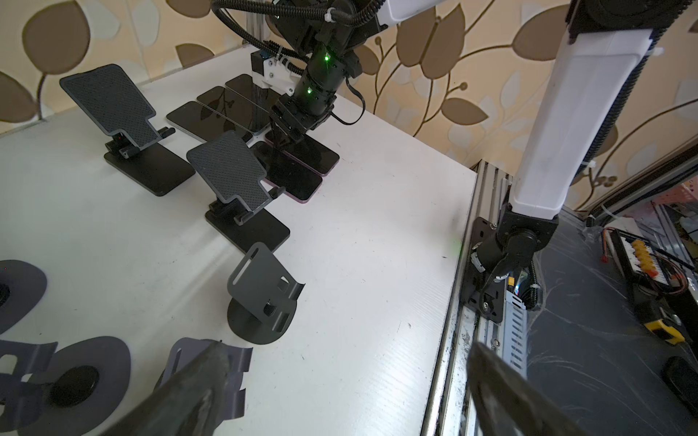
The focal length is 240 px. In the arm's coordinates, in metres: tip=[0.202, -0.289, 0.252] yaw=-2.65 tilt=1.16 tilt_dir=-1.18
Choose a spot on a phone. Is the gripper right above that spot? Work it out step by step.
Phone: at (289, 174)
Going straight down, the gripper lands at: (297, 405)
Gap right in the image ~ -0.057 m
Gap up in the image ~ 0.323 m
Image right, in the arm's axes = (cos(yaw), sin(yaw)) = (cos(-2.65), sin(-2.65)) = (-0.882, -0.472)
Image up, in the arm's axes = (-sin(yaw), cos(yaw)) = (0.472, -0.882)
Move = gap right * image right + gap up * image up = -0.057 * (-0.882, -0.472) + 0.323 * (0.472, -0.882) = (0.203, -0.258) m
Goal = tip + move = (0.202, -0.289) + (0.203, -0.258) = (0.405, -0.547) m
Length of the move = sqrt(0.203**2 + (-0.258)**2) = 0.328 m
Lined up (within 0.02 m)? 0.328 >= 0.02, so no
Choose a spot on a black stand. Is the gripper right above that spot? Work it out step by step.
Black stand: at (153, 167)
Going straight down, the gripper lands at: (297, 405)
Gap right in the image ~ -0.266 m
Gap up in the image ~ 0.285 m
Image right, in the arm's axes = (cos(yaw), sin(yaw)) = (cos(-2.65), sin(-2.65)) = (-0.882, -0.472)
Image up, in the arm's axes = (-sin(yaw), cos(yaw)) = (0.472, -0.882)
Move = gap right * image right + gap up * image up = -0.266 * (-0.882, -0.472) + 0.285 * (0.472, -0.882) = (0.369, -0.126) m
Goal = tip + move = (0.202, -0.289) + (0.369, -0.126) = (0.571, -0.415) m
Length of the move = sqrt(0.369**2 + (-0.126)**2) = 0.390 m
Lined up (within 0.02 m)? 0.390 >= 0.02, so no
